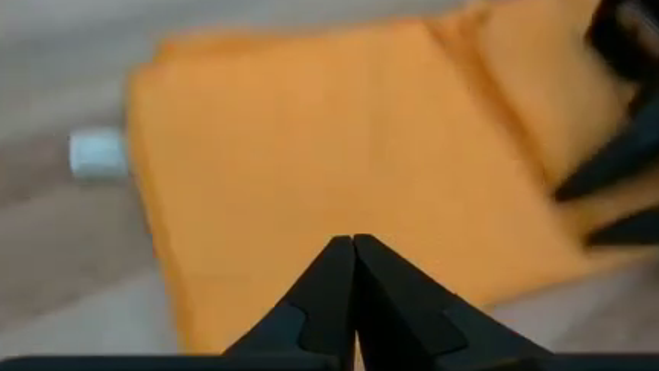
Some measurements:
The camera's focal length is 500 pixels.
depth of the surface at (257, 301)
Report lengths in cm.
17.9 cm

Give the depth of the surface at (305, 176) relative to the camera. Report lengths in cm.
21.0 cm

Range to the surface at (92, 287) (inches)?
6.7 in

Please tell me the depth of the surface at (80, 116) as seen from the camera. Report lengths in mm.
206 mm

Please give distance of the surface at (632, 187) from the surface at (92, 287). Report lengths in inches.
9.2 in

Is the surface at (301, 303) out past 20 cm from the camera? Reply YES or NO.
NO

